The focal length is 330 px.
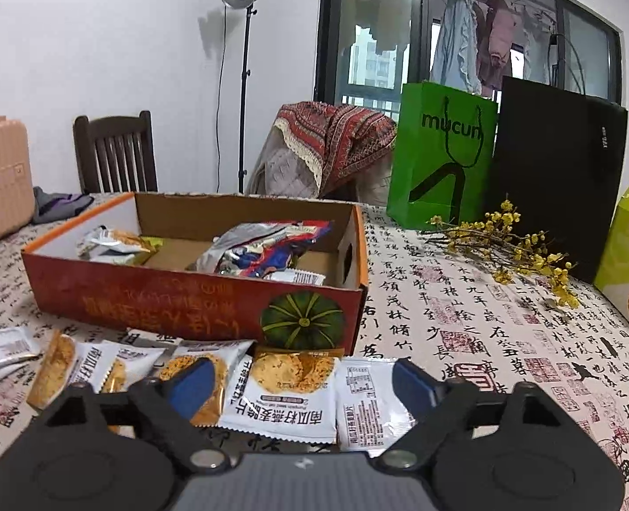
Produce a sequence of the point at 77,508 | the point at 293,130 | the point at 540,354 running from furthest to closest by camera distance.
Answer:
the point at 293,130, the point at 540,354, the point at 77,508

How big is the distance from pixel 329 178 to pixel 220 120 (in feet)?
3.115

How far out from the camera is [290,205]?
415mm

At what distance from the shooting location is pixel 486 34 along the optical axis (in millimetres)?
1912

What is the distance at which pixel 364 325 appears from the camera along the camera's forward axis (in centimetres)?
29.0

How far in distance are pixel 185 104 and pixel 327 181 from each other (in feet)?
3.015

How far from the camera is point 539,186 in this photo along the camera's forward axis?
1.512ft

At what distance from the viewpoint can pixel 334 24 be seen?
163.4 cm

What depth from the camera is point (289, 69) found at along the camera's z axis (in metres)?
1.665

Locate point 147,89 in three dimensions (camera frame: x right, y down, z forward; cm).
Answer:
(-67.3, -69.9, 109.6)

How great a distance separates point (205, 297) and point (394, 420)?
0.489ft

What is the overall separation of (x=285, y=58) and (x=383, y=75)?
697 millimetres

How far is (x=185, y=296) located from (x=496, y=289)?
0.368 m

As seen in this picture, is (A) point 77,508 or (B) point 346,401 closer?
(A) point 77,508

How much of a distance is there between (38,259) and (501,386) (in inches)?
16.49

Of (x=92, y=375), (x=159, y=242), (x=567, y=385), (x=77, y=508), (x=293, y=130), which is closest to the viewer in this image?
(x=77, y=508)

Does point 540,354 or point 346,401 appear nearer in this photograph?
point 346,401

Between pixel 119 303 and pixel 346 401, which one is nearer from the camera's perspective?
pixel 346 401

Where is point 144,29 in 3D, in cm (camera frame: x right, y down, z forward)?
(-66.2, -92.9, 94.7)

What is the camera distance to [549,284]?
412 mm

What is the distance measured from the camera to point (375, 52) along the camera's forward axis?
185.2cm

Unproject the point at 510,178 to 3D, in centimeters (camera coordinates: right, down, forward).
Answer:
(34.7, -14.3, 49.6)

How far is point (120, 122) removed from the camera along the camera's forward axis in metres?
0.944
